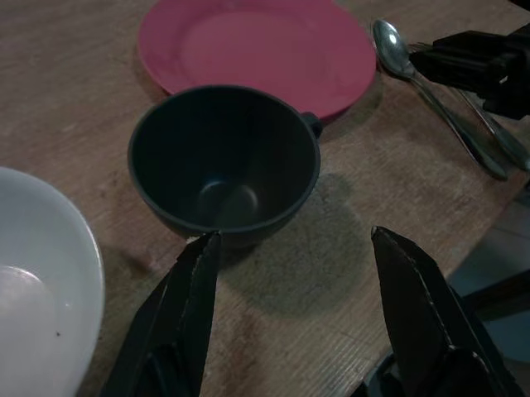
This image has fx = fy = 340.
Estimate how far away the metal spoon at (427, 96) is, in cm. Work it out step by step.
Actual size ≈ 17.0 cm
Edges: (372, 25), (480, 165)
Apparent size = √((480 − 372)² + (165 − 25)²) = 177 px
Distance = focal length × actual size ÷ apparent size = 340 × 17.0 ÷ 177 = 32.7 cm
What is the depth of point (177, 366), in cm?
6.6
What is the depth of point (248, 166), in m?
0.23
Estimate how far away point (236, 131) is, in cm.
21.4
